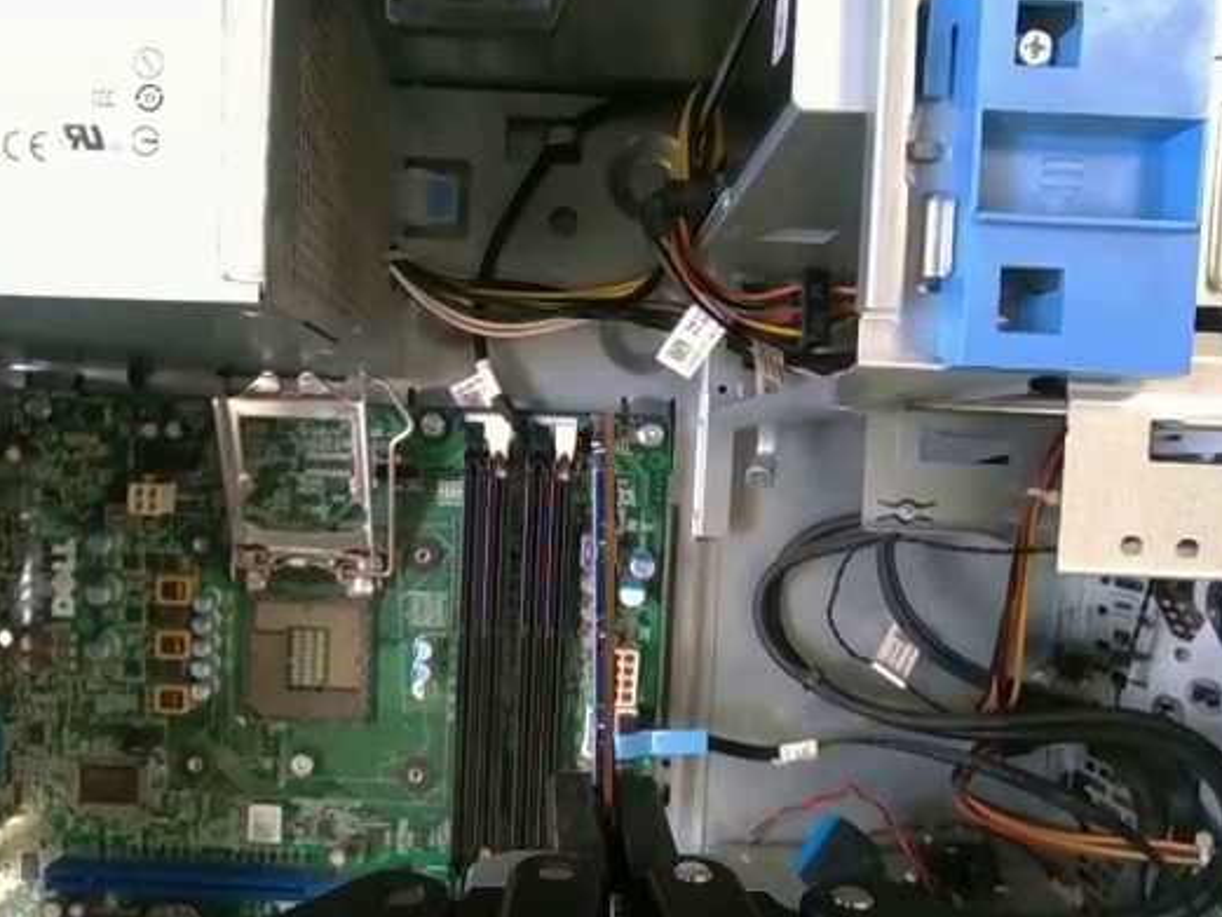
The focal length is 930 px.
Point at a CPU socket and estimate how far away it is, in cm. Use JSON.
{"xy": [303, 648], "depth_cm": 31.2}
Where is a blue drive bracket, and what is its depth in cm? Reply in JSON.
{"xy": [1054, 155], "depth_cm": 15.6}
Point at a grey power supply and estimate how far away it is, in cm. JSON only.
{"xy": [24, 106], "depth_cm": 16.3}
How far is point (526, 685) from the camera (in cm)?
30.8
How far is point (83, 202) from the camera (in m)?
0.164
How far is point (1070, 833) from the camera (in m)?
0.260
